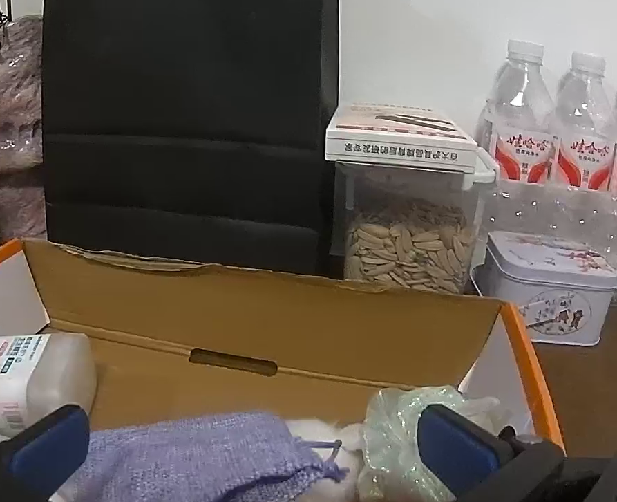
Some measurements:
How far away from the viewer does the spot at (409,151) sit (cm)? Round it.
31 cm.
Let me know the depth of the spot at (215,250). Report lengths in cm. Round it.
41 cm.
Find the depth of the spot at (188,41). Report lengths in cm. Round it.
36 cm.
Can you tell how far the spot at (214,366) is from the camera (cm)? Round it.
32 cm.
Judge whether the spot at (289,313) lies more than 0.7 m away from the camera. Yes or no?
No.
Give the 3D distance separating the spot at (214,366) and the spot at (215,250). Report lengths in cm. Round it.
12 cm.
